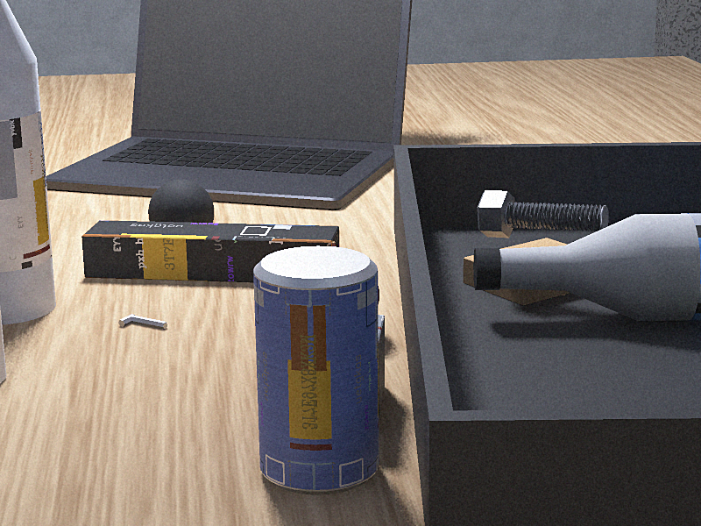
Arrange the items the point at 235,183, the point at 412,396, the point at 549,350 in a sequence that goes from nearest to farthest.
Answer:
the point at 412,396
the point at 549,350
the point at 235,183

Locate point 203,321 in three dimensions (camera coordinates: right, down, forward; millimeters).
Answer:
(-107, 42, 1012)

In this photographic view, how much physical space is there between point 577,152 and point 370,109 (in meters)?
0.340

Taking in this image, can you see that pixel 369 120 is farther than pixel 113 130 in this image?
No

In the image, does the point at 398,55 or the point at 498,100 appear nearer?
the point at 398,55

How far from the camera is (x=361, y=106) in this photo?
1.499 meters

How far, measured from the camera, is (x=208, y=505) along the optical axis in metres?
0.735

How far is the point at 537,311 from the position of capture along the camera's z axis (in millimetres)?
1015

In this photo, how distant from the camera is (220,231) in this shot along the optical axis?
110.9 cm

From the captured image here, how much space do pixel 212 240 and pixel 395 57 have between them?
0.472 metres

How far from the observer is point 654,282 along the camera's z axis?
95.2 cm

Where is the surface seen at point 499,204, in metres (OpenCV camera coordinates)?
(0.109, -0.043, 1.021)

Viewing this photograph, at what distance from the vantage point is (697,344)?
3.109 feet

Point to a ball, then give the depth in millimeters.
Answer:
(181,203), 1167 millimeters

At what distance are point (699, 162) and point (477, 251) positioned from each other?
330mm

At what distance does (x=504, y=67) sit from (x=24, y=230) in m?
1.208

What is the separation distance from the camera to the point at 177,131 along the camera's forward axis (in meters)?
1.561

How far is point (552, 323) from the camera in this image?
3.247 feet

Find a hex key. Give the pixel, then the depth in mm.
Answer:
[142,322], 1003 mm
